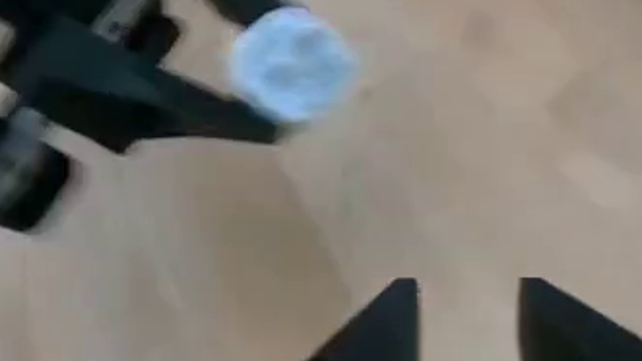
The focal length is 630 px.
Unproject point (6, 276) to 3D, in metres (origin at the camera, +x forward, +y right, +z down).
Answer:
(0.340, -0.157, 0.049)

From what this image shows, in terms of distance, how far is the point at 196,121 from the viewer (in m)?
0.214

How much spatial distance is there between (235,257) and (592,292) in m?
0.151

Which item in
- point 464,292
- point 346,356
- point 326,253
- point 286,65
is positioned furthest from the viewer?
point 326,253

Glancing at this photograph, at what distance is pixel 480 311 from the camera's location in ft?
0.714

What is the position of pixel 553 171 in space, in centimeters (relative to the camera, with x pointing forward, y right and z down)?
(23.7, 9.1, -0.4)

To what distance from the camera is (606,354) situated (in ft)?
0.231

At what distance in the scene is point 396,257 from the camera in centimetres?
24.6

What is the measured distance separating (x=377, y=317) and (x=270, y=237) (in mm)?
196

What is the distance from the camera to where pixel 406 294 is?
0.096m

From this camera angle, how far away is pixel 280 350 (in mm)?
244

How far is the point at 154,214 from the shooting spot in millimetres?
321

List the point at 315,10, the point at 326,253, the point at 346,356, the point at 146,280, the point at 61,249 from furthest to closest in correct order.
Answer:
the point at 315,10
the point at 61,249
the point at 146,280
the point at 326,253
the point at 346,356

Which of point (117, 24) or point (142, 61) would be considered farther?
point (117, 24)

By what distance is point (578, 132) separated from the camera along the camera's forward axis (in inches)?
9.53

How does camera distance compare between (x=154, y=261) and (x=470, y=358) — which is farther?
(x=154, y=261)

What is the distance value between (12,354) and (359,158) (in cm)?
18.3

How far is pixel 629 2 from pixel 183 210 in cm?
23.0

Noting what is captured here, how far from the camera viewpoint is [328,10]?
1.182ft

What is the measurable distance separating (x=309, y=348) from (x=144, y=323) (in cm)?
8.3

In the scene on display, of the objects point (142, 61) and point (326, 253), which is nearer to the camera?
point (142, 61)

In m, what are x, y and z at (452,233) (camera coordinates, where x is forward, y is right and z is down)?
(0.241, 0.052, 0.021)

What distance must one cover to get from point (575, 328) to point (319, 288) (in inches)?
7.06
